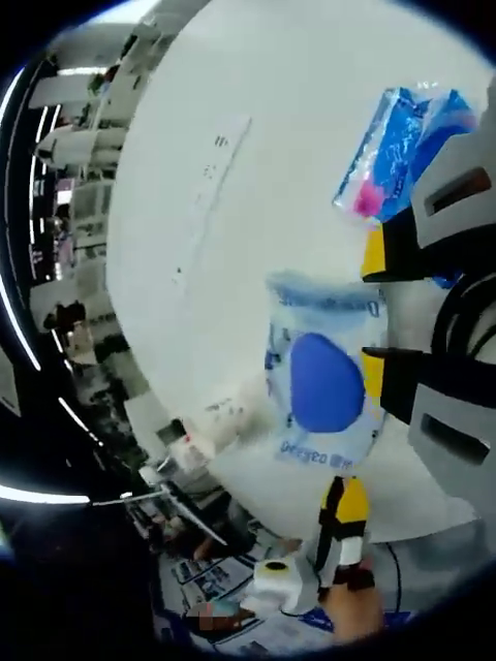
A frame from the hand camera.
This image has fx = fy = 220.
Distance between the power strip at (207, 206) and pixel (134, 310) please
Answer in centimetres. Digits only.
43.2
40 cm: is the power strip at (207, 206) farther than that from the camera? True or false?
false
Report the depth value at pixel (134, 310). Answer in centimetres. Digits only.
54.7
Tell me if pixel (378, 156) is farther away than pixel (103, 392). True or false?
false
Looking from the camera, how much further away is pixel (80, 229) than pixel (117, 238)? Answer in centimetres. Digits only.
181.4
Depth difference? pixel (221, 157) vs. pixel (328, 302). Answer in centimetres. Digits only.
4.7
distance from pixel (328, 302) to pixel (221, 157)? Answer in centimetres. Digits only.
20.8
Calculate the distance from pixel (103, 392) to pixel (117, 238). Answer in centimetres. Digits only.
473.4
